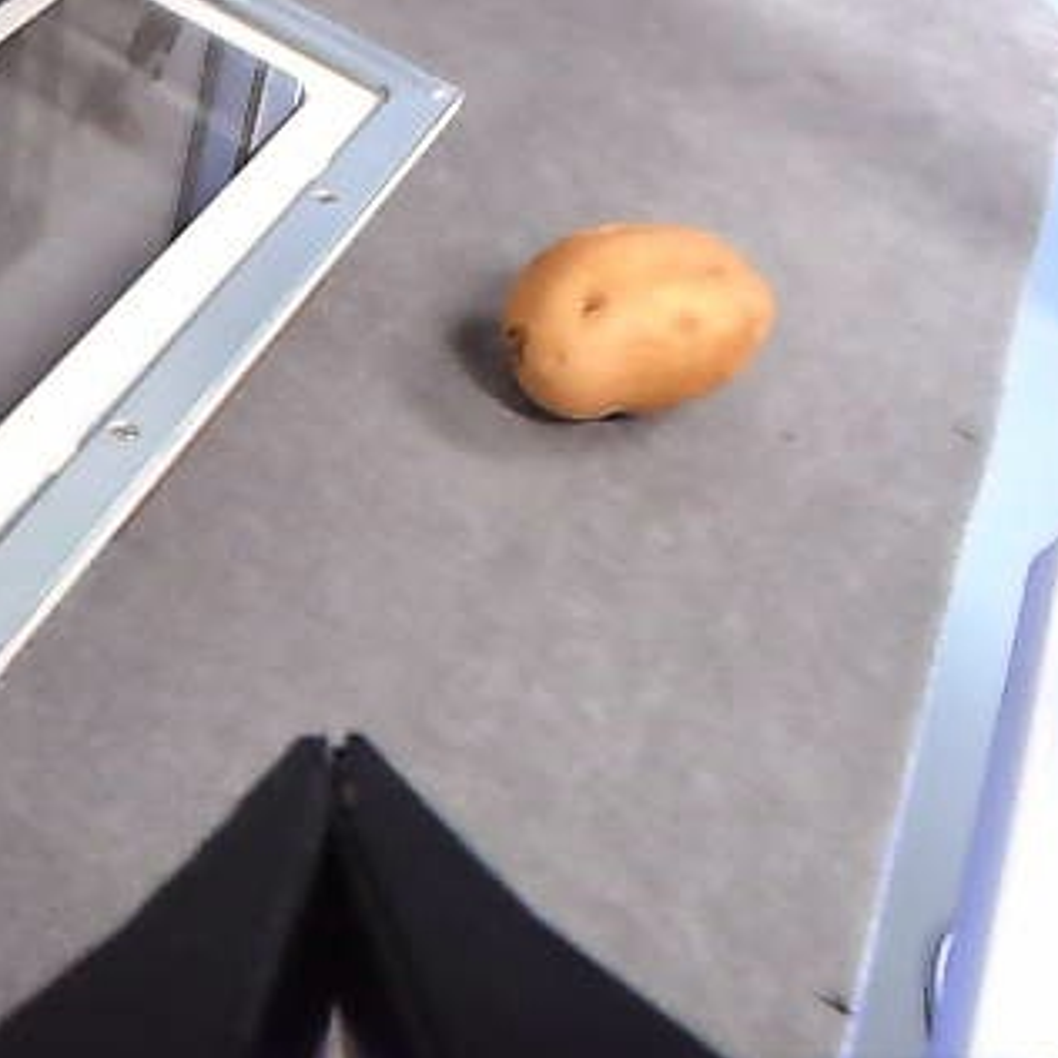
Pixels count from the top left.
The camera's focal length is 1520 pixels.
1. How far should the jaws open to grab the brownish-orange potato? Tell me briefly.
2.4 inches
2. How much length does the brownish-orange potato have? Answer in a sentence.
It's 3.5 inches long.
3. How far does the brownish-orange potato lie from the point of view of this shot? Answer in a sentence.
The depth is 18.8 inches.
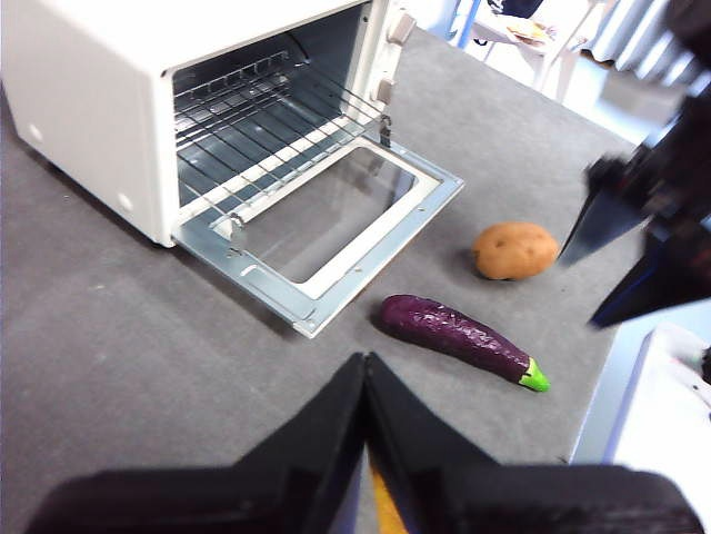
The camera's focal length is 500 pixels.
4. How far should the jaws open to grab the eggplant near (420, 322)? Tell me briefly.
1.5 inches
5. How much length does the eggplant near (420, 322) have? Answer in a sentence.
It's 6.0 inches long.
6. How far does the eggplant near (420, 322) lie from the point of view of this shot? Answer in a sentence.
The depth is 18.1 inches.
